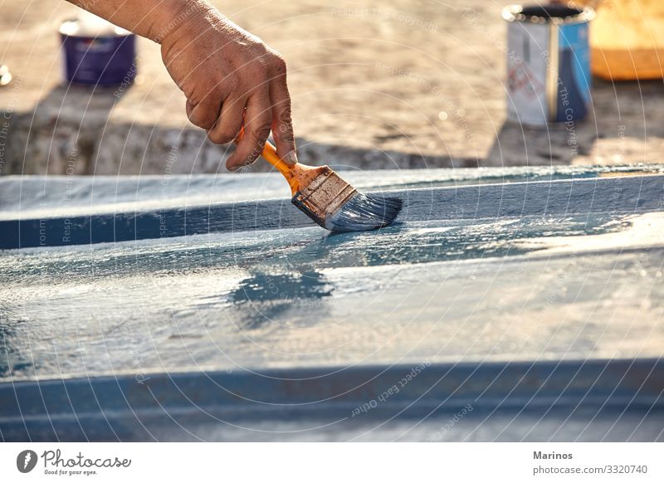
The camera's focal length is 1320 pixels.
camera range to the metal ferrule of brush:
107.5 cm
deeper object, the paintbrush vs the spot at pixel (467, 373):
the paintbrush
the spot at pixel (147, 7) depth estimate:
107.0 cm
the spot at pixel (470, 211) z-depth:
109.2 cm
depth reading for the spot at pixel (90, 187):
125.9 cm
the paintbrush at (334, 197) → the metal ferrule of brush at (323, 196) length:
0.9 cm
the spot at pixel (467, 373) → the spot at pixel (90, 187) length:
54.6 cm
